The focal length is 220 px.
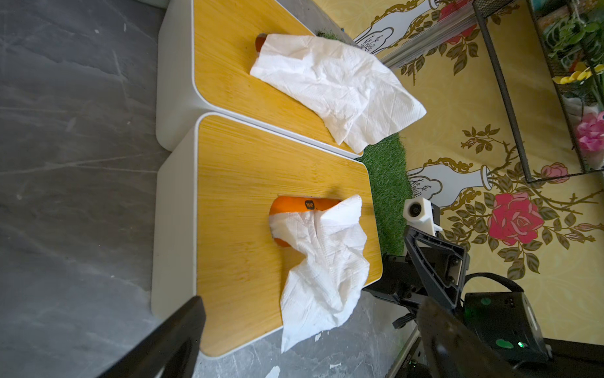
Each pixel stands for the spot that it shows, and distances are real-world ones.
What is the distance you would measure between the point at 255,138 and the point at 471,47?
77.1cm

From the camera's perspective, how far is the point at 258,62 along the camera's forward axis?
0.156 meters

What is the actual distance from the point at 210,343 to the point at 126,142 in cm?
15.9

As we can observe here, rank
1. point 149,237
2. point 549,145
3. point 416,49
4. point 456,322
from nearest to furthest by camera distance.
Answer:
point 456,322, point 149,237, point 549,145, point 416,49

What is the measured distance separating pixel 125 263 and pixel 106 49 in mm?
162

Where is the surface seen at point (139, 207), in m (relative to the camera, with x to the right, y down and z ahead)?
(-0.129, 0.013, 0.179)

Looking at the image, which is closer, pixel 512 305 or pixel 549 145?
pixel 512 305

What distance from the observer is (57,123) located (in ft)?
0.508

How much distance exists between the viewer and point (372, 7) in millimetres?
553

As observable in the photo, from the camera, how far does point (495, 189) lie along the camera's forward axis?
0.575 m

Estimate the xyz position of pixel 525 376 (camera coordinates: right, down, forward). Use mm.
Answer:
(271, 212, 260)

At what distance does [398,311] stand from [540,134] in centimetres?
52.5

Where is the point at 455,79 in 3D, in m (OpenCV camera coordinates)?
(0.460, -0.305, 0.634)

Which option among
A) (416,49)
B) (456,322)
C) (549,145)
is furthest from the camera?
(416,49)

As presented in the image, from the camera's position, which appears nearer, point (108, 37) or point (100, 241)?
point (100, 241)

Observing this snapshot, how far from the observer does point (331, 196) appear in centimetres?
21.2

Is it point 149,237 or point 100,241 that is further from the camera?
point 149,237

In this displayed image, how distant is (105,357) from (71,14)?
9.26 inches

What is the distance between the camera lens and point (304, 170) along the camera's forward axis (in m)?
0.191

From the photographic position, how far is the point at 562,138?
486mm

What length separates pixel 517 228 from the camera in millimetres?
546

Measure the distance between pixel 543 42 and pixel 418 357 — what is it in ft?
2.176

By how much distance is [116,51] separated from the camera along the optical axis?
0.188 meters
